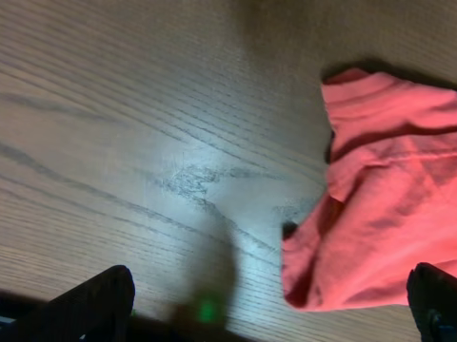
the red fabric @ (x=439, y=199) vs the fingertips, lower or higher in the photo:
higher
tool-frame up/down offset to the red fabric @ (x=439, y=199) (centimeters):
down by 6
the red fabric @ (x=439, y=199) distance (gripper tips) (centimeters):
21
